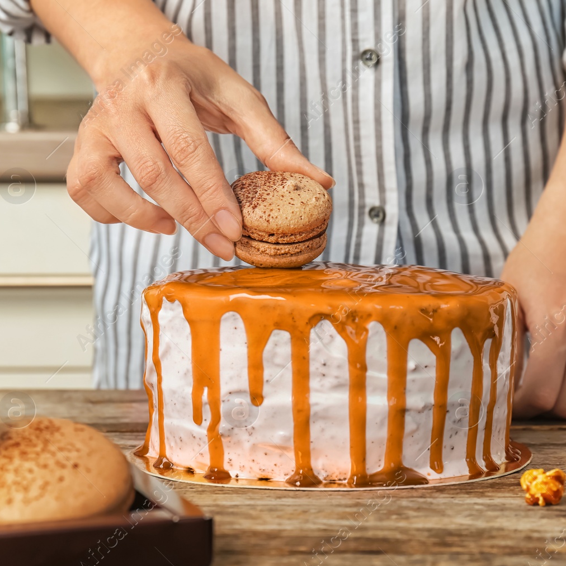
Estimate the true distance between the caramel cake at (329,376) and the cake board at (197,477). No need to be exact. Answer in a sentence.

It comes to 78 mm.

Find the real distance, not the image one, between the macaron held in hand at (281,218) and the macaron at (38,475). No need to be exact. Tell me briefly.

~190 mm

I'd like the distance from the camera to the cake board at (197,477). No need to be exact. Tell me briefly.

591 mm or so.

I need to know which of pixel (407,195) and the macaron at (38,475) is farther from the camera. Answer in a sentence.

Pixel (407,195) is the farther one.

